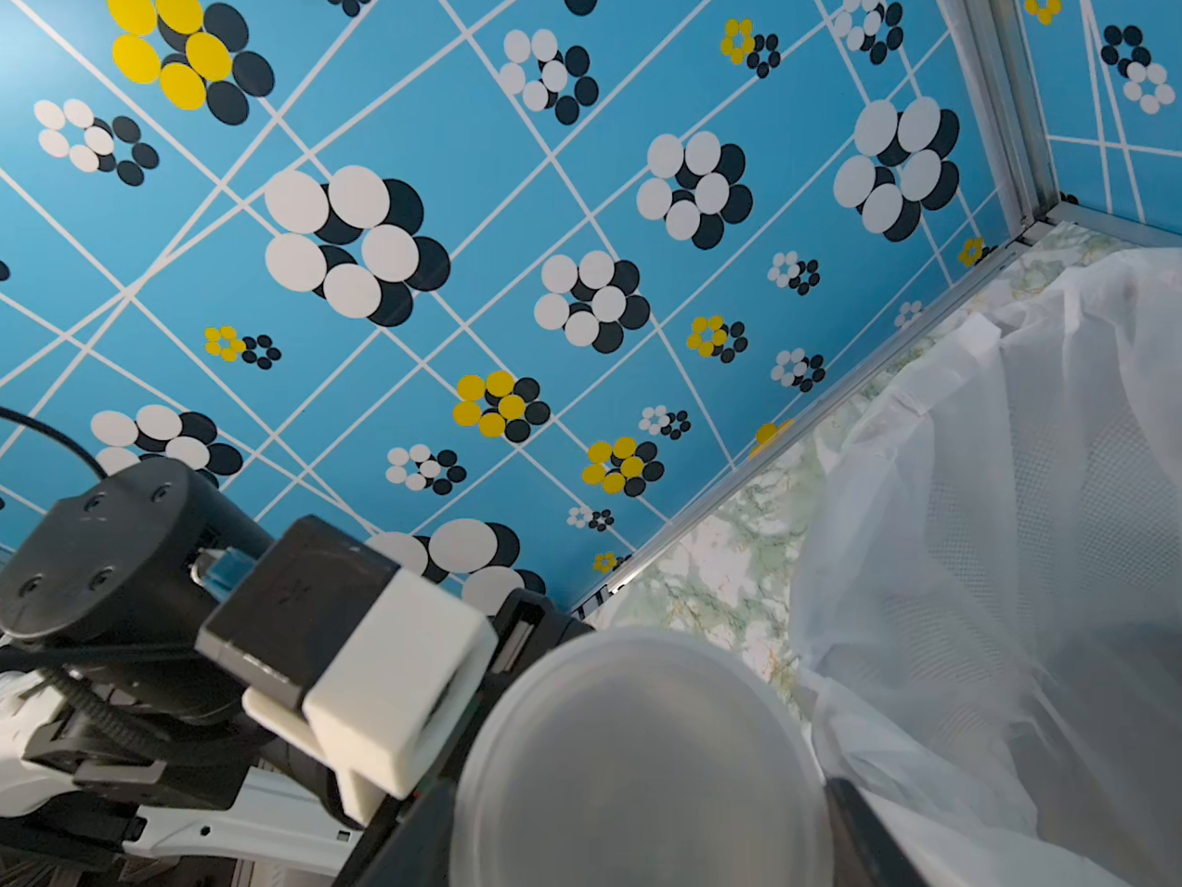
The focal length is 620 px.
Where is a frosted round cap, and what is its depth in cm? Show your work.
Location: (642, 836)
Endpoints: (454, 830), (828, 830)
Span in the image = 828 − 454 = 374 px
Actual span ≈ 5.1 cm
Depth = focal length × actual span ÷ span in the image = 620 × 5.1 ÷ 374 = 8.5 cm
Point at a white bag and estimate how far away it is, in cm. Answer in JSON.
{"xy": [1132, 600], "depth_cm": 35.7}
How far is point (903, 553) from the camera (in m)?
0.281
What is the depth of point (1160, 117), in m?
0.496
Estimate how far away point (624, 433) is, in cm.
70.2
